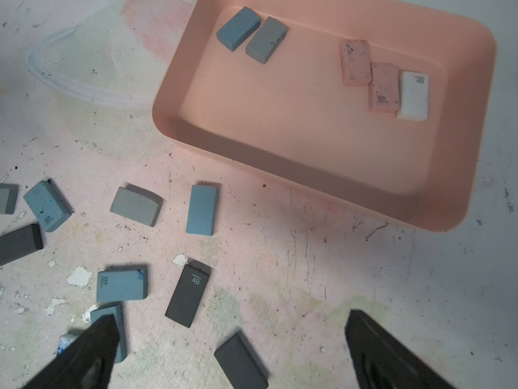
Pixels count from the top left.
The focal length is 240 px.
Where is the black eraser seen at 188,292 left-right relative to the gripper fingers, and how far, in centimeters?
3.4 cm left
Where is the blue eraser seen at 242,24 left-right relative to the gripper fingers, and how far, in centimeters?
1.7 cm right
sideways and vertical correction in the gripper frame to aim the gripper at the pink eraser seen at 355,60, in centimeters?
13.5 cm right / 8.6 cm up
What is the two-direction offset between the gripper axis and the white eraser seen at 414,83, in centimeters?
19.0 cm right / 6.6 cm up
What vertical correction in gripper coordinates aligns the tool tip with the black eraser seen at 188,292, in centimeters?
9.0 cm down
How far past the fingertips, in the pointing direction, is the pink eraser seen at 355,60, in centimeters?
21.8 cm
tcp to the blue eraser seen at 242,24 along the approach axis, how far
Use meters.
0.250 m
